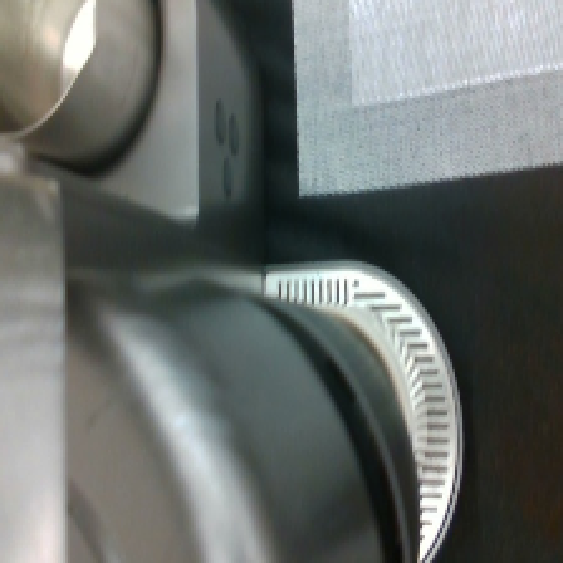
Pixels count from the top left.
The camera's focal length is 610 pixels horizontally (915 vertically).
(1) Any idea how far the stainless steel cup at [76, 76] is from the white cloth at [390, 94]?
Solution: 0.226 metres or so.
